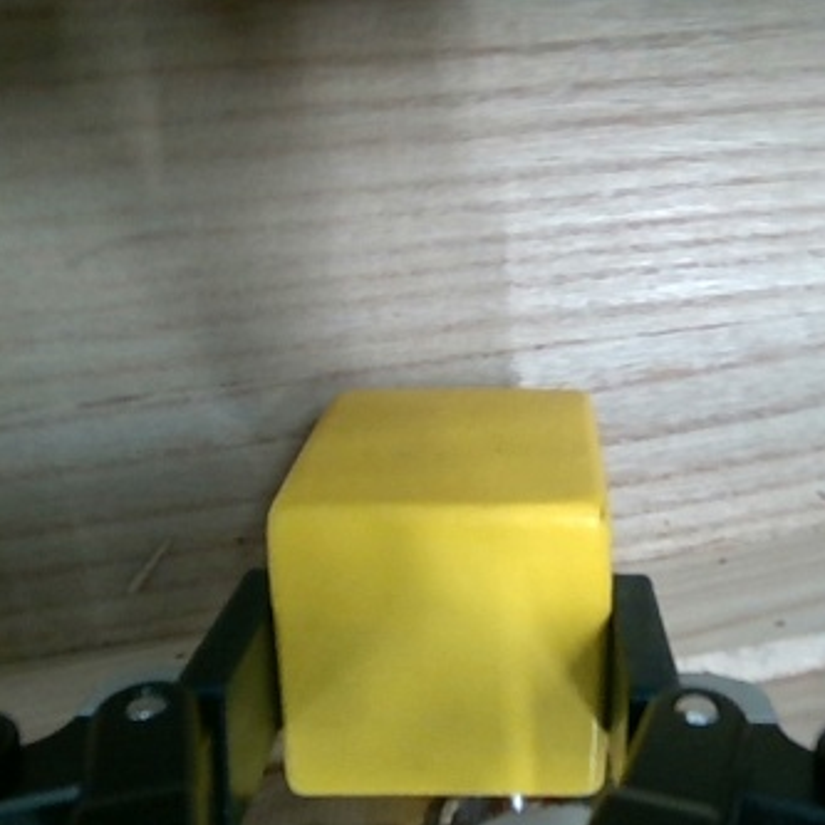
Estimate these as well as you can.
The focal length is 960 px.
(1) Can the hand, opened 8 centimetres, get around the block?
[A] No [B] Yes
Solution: [B] Yes
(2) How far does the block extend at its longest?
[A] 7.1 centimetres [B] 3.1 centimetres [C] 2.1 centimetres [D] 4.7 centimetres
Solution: [A] 7.1 centimetres
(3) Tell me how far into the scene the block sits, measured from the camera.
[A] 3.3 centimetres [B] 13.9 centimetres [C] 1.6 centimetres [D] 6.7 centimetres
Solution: [B] 13.9 centimetres
